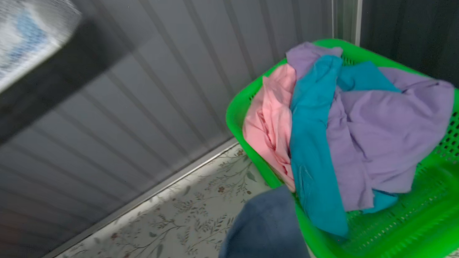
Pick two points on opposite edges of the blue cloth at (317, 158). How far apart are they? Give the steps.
Real size: about 25.2 cm
Edge pixels: (314, 63), (320, 228)
Apparent size = sqrt((320 - 314)^2 + (228 - 63)^2) = 165 px
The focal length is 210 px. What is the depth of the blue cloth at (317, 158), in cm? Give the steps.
Distance = focal length * real size / apparent size = 210 * 25.2 / 165 = 32.1 cm
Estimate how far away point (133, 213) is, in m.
0.536
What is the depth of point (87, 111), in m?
0.389
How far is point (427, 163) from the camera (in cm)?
32.3
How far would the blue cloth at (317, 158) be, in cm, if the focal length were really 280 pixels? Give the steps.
Distance = focal length * real size / apparent size = 280 * 25.2 / 165 = 42.8 cm
